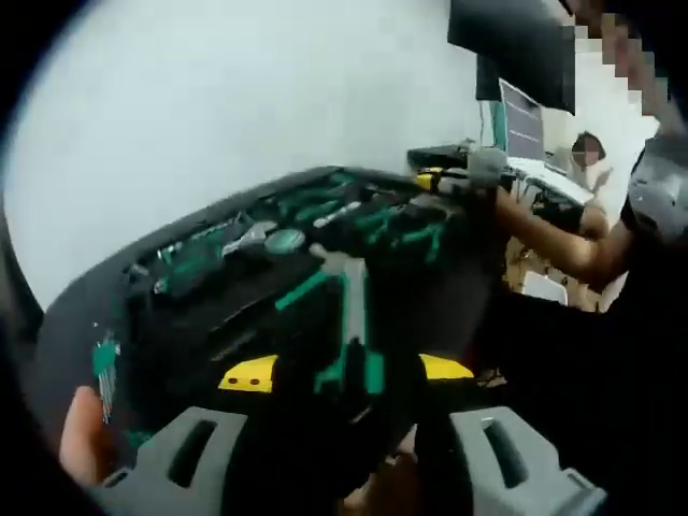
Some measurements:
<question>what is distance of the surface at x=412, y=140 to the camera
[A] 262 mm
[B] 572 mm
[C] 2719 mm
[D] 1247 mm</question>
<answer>D</answer>
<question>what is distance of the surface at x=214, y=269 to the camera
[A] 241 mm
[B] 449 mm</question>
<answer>A</answer>
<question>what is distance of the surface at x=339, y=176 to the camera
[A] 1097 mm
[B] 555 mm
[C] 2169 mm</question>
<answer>B</answer>
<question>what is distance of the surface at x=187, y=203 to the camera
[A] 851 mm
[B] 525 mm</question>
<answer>B</answer>
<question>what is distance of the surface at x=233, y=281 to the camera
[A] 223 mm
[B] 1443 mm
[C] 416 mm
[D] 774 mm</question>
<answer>A</answer>
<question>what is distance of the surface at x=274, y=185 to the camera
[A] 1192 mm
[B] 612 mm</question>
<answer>B</answer>
